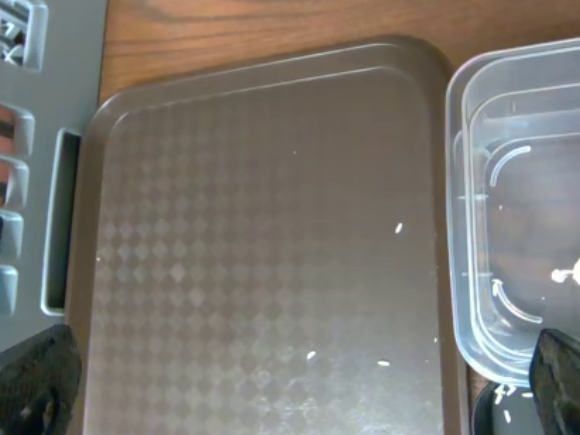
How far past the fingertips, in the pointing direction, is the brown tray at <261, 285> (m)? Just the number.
0.194
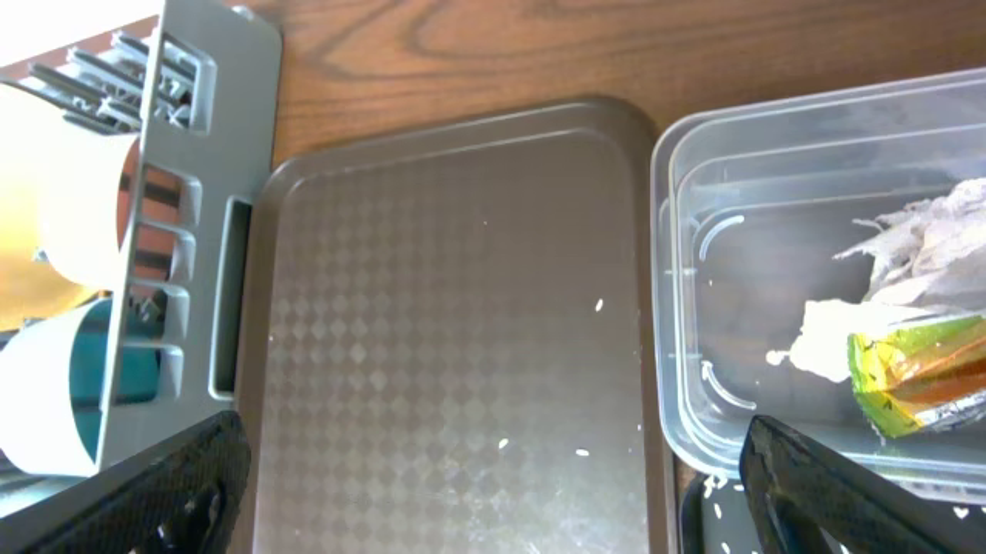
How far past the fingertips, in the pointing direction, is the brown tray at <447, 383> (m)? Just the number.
0.189
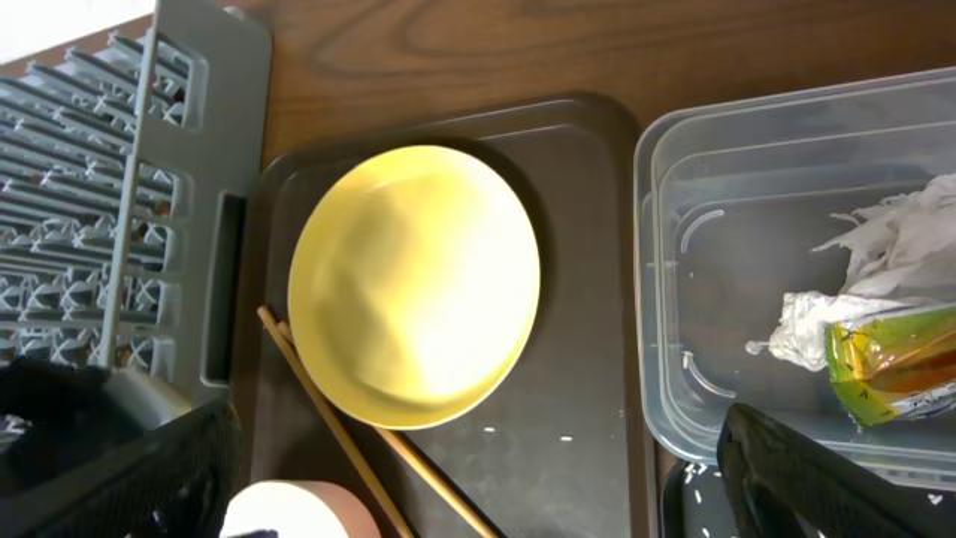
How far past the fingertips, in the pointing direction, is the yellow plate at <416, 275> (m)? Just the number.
0.230
